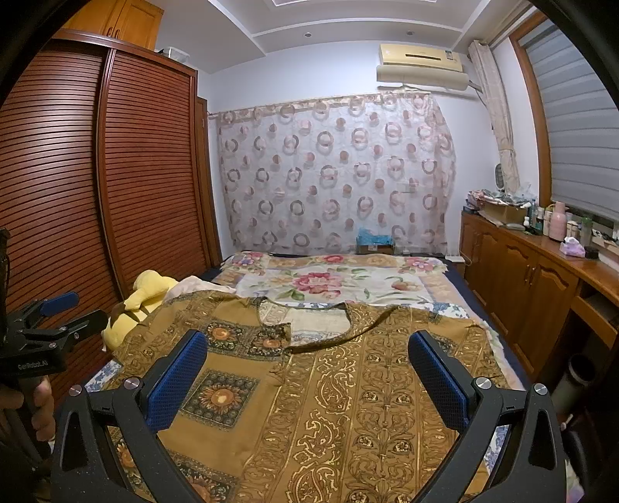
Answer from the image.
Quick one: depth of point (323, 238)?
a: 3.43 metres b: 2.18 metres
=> b
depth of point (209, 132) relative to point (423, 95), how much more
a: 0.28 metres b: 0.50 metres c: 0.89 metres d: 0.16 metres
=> b
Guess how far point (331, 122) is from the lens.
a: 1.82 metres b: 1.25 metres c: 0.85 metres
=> a
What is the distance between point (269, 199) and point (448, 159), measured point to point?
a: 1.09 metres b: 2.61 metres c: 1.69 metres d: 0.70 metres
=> c
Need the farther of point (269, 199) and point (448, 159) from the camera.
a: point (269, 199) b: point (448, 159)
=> a
